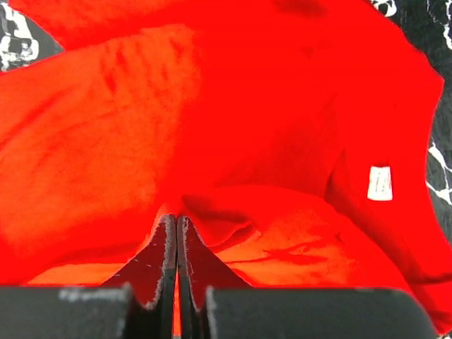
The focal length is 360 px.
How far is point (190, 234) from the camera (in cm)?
12.1
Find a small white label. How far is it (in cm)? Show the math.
Position in the image: (379, 183)
Edges: (379, 167), (379, 200)
Apparent size = 200 - 167 = 33 px
Physical size ≈ 2.6 cm
Distance = focal length · physical size / apparent size = 360 · 2.6 / 33 = 28.4 cm
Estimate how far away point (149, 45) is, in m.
0.327
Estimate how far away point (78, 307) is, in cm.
3.3
